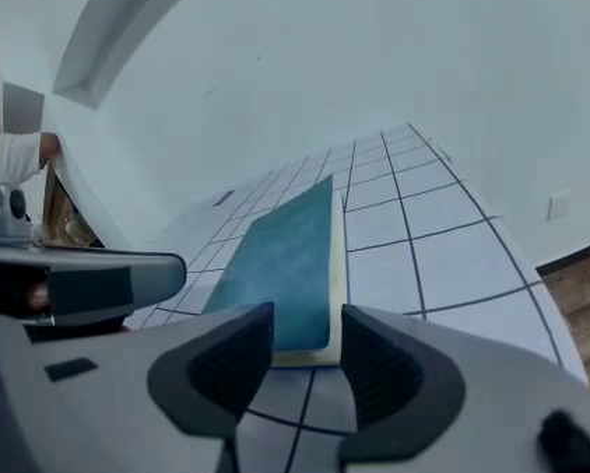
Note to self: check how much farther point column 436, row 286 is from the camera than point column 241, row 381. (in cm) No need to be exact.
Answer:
4 centimeters
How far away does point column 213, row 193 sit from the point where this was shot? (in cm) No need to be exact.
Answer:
72 centimeters
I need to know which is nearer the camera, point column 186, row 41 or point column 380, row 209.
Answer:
Point column 380, row 209
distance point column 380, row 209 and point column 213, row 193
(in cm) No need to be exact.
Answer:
65 centimeters
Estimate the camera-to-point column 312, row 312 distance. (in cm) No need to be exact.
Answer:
13 centimeters
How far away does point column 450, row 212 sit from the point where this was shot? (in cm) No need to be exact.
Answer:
16 centimeters
